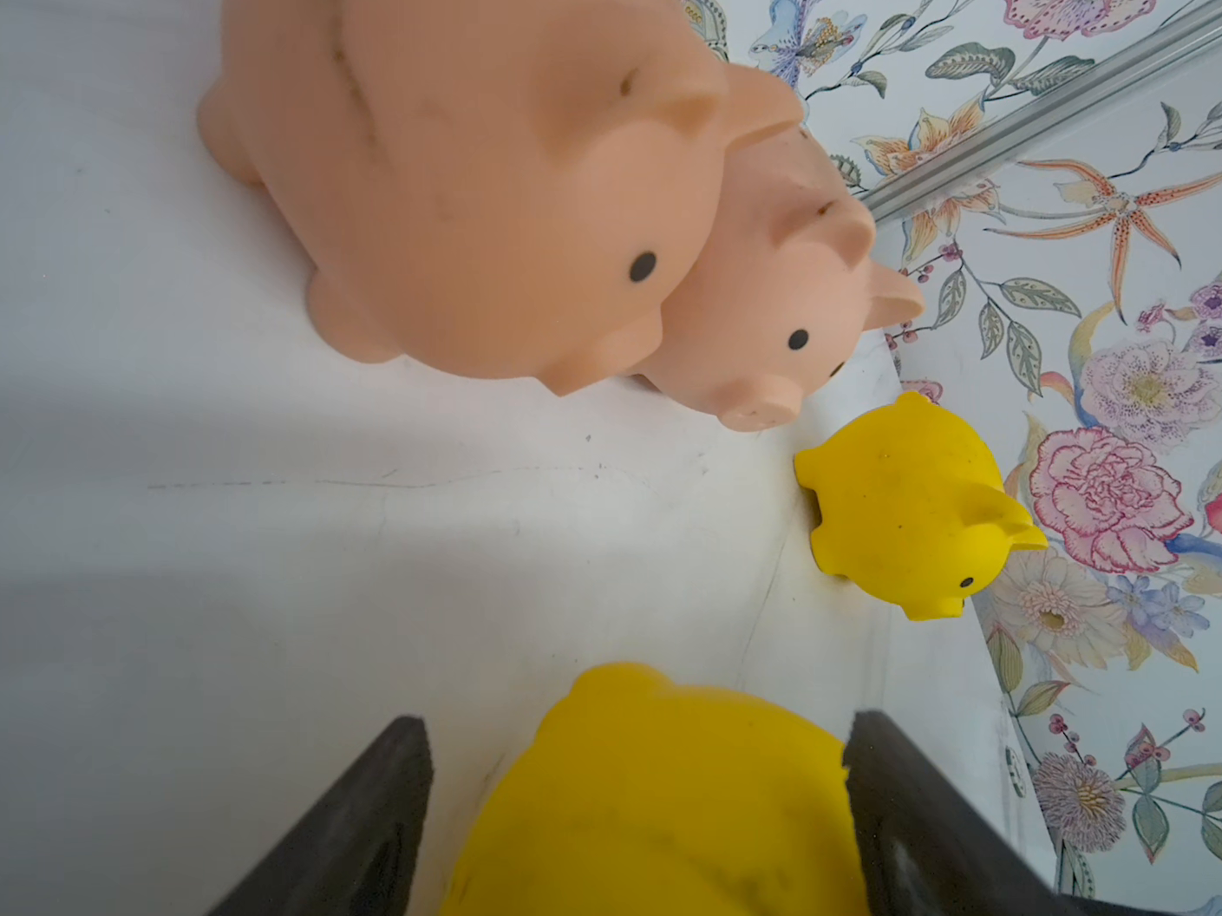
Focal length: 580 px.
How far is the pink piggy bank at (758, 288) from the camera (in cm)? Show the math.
Real span ≈ 9.1 cm
Endpoints: (649, 380), (861, 204)
Apparent span = sqrt((861 - 649)^2 + (380 - 204)^2) = 276 px
Depth = focal length * real span / apparent span = 580 * 9.1 / 276 = 19.1 cm
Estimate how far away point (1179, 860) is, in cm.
58.9
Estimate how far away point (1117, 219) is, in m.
0.664
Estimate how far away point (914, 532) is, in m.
0.304
